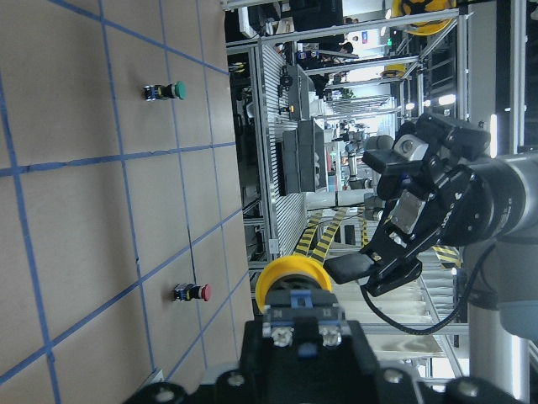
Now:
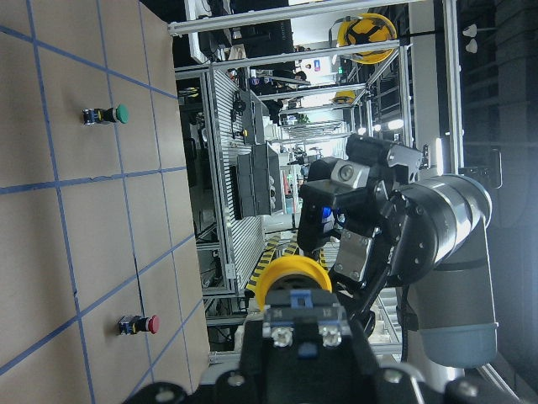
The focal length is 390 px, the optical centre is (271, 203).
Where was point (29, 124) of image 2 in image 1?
[98, 101]
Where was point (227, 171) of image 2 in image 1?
[273, 147]
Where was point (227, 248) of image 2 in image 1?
[271, 224]
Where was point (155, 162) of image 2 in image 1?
[207, 137]
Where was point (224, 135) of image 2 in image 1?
[271, 110]
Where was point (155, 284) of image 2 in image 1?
[206, 255]
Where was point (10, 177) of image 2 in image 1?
[83, 150]
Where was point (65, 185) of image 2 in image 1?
[129, 159]
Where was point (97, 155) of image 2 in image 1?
[157, 130]
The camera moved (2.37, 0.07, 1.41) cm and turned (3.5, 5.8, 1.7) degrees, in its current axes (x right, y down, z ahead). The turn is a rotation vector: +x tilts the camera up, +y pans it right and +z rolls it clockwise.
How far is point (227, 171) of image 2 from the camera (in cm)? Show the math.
Match in image 1: (273, 147)
Lens distortion: small
Without the rotation = (273, 147) rotated by (-3.5, -5.8, -1.7) degrees = (232, 171)
Parallax in x = 232 - 227 = 5 px, too small to triangulate
Depth by eye ≈ 211.1 cm
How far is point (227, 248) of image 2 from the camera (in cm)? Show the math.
Match in image 1: (271, 224)
Lens distortion: small
Without the rotation = (271, 224) rotated by (-3.5, -5.8, -1.7) degrees = (232, 249)
Parallax in x = 232 - 227 = 5 px, too small to triangulate
Depth by eye ≈ 203.9 cm
